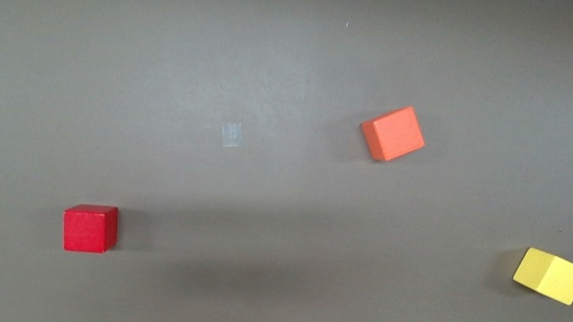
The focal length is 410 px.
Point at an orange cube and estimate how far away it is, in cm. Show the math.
Position in the image: (392, 133)
Endpoints: (367, 144), (419, 125)
Span in pixels = √((419 − 367)² + (144 − 125)²) = 55 px
Physical span ≈ 6.2 cm
Distance = focal length × physical span ÷ span in pixels = 410 × 6.2 ÷ 55 = 46.2 cm
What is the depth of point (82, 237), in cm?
47.4
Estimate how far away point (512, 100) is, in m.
0.502
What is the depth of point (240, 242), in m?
0.529
